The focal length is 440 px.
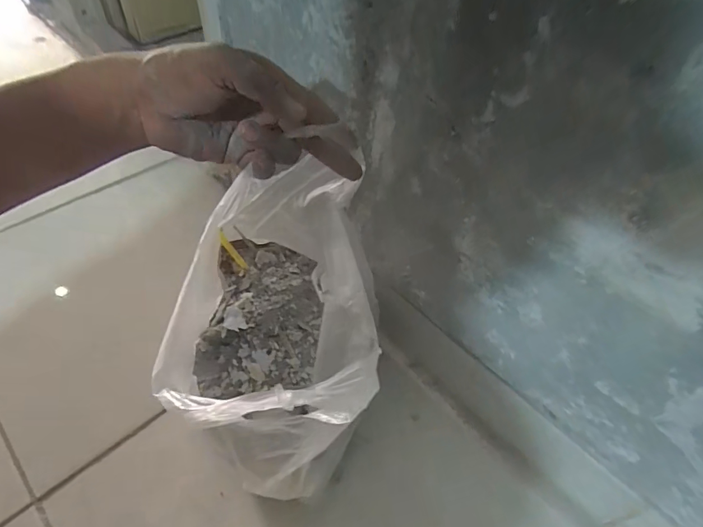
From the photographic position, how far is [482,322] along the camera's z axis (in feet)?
1.393

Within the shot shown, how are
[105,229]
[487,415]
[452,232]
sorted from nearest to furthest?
[452,232] → [487,415] → [105,229]

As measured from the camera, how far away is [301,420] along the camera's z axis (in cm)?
29.7

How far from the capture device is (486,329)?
0.426m

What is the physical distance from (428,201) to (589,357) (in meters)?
0.182

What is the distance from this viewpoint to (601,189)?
10.69 inches

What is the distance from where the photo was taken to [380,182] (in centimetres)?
43.7

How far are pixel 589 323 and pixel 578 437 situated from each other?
5.54 inches

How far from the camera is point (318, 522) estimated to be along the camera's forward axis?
434 mm

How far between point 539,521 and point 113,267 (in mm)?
617

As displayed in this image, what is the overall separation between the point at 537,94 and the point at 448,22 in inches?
2.92

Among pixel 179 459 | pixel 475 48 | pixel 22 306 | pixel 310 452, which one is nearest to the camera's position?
pixel 475 48

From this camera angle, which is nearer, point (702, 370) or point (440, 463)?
point (702, 370)

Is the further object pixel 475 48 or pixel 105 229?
pixel 105 229

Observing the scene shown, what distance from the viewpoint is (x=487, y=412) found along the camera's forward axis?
54.0cm

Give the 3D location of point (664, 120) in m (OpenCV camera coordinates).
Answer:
(0.164, -0.075, 0.231)

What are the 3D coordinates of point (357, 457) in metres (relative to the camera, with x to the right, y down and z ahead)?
(0.007, 0.208, 0.473)

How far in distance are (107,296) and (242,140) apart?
1.375 feet

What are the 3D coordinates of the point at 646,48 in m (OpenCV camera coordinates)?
(0.149, -0.108, 0.223)

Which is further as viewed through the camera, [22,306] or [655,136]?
[22,306]

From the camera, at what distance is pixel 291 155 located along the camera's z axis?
0.331 m

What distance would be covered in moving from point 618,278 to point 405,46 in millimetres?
224

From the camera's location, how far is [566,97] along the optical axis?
0.263 meters
